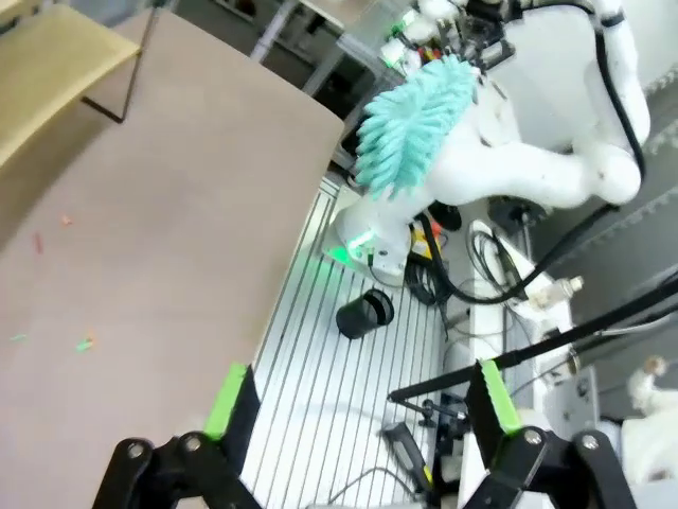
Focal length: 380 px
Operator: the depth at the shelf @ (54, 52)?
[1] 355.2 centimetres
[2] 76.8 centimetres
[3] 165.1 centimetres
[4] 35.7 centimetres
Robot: 4
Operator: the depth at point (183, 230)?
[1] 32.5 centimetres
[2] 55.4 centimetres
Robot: 2
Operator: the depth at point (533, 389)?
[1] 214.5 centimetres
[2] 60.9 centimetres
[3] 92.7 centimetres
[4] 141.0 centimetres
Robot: 3
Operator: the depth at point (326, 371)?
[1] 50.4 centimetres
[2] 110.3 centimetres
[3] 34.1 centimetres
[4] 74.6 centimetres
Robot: 4
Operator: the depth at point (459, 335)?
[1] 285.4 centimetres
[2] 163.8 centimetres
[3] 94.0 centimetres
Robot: 3
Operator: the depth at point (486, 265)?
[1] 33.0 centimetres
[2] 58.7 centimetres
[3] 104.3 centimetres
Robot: 3
